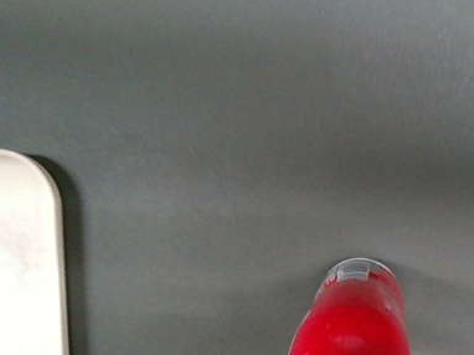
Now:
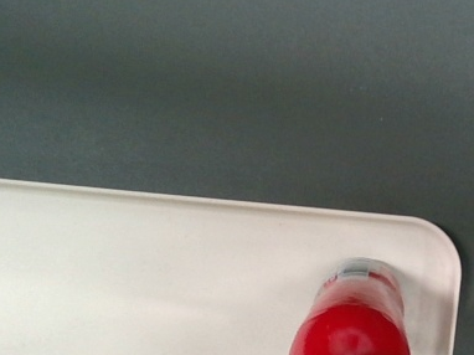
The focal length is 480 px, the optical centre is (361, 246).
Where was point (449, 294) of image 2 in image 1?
[50, 226]
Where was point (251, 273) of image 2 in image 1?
out of view
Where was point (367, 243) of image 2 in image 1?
out of view
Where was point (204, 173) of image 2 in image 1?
out of view
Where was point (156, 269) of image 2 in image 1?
out of view
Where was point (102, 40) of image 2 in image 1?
out of view
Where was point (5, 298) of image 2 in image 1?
out of view
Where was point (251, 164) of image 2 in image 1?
out of view
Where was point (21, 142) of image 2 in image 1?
out of view
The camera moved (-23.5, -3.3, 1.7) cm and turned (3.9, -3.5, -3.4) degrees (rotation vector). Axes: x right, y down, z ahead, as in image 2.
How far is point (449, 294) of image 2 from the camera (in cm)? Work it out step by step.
In image 1: (50, 226)
Lens distortion: small
With the camera's turn undone = (50, 226) rotated by (-3.9, 3.5, 3.4) degrees = (91, 242)
Disparity in x = 91 − 449 = -358 px
Pixels from centre = 91 − 361 = -270 px
Depth = (focal length × move right − pixels from centre × move ahead) / disparity = (480 × (-23.5) − (-270) × 1.7) / (-358) = (-11280 − (-459)) / (-358) = -10821 / (-358) = 30.2 cm
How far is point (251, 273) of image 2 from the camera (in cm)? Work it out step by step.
In image 1: out of view, so can't triangulate
Depth ≈ 31.0 cm
